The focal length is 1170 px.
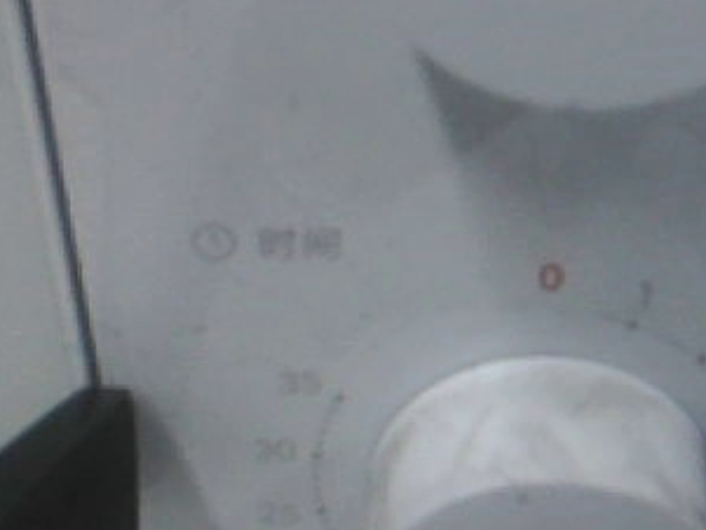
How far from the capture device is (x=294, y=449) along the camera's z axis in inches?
4.98

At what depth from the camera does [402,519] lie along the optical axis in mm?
113

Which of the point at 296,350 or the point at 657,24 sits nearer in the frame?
the point at 657,24

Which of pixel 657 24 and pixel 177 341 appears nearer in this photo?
pixel 657 24

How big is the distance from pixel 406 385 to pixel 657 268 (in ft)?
0.093

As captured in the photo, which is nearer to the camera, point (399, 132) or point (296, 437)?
point (399, 132)

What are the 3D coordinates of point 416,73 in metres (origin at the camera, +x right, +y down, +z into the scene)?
(0.005, -0.017, 0.101)

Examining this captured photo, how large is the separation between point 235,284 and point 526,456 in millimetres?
32

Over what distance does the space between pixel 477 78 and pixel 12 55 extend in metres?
0.043

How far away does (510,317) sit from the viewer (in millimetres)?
115

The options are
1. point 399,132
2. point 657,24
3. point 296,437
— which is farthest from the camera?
point 296,437

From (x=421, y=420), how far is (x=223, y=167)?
3.2cm

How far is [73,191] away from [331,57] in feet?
0.092

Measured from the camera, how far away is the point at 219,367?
121mm

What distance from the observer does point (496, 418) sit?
11.3 cm

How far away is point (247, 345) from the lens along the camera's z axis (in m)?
0.120

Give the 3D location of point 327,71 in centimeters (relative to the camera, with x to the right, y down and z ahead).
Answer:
(-0.2, -1.7, 10.2)

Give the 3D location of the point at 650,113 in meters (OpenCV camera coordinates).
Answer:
(0.026, -0.013, 0.101)

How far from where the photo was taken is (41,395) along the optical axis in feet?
0.412

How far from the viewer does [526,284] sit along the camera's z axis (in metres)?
0.112

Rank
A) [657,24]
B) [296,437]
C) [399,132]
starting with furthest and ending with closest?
[296,437]
[399,132]
[657,24]

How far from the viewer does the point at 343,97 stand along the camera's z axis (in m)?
0.103

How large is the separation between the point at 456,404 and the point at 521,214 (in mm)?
21
